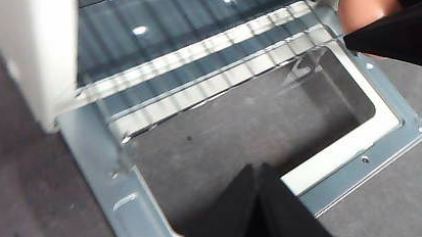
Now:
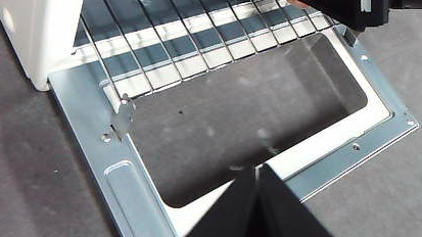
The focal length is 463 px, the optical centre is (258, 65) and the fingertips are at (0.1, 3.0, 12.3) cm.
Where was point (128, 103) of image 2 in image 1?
[130, 141]
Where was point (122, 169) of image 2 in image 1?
[130, 203]
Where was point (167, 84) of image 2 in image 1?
[170, 115]
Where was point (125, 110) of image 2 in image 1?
[128, 147]
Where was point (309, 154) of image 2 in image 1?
[318, 171]
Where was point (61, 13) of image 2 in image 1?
[56, 64]
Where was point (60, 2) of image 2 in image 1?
[53, 54]
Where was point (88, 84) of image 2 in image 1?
[94, 122]
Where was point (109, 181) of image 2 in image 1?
[119, 215]
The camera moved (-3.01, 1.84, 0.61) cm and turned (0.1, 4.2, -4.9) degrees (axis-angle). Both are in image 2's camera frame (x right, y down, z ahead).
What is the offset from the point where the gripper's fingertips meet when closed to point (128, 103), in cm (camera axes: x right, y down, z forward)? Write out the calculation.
Match in image 1: (130, 141)
Lens distortion: small
Corrected for the turn = (130, 141) rotated by (-0.1, -4.2, 4.9) degrees = (86, 131)
Parallax in x = 86 - 128 = -42 px
Pixels from centre = 86 - 258 = -172 px
Depth = (focal length * move right - pixels from centre * move ahead) / parallax = (463 * (-3.01) - (-172) * 0.61) / (-42) = (-1393.63 - (-104.92)) / (-42) = -1288.71 / (-42) = 30.7 cm
Right of the camera = (x - centre x) * depth / focal length = (128 - 258) * 30.7 / 463 = -8.6 cm
Down from the camera = (y - centre y) * depth / focal length = (103 - 65) * 30.7 / 463 = 2.5 cm
From the fingertips = (right, down, depth) - fingertips = (-8.6, 2.5, 30.7) - (0.1, 3.0, 12.3) = (-8.7, -0.5, 18.4) cm
If I closed now, would that point be between the fingertips? no
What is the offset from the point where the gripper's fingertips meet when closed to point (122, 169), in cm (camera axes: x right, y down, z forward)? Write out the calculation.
Match in image 1: (130, 203)
Lens distortion: small
Corrected for the turn = (130, 203) rotated by (-0.1, -4.2, 4.9) degrees = (81, 194)
Parallax in x = 81 - 122 = -41 px
Pixels from centre = 81 - 258 = -177 px
Depth = (focal length * move right - pixels from centre * move ahead) / parallax = (463 * (-3.01) - (-177) * 0.61) / (-41) = (-1393.63 - (-107.97)) / (-41) = -1285.66 / (-41) = 31.4 cm
Right of the camera = (x - centre x) * depth / focal length = (122 - 258) * 31.4 / 463 = -9.2 cm
Down from the camera = (y - centre y) * depth / focal length = (169 - 65) * 31.4 / 463 = 7.1 cm
From the fingertips = (right, down, depth) - fingertips = (-9.2, 7.1, 31.4) - (0.1, 3.0, 12.3) = (-9.3, 4.1, 19.1) cm
If I closed now, would that point be between the fingertips? no
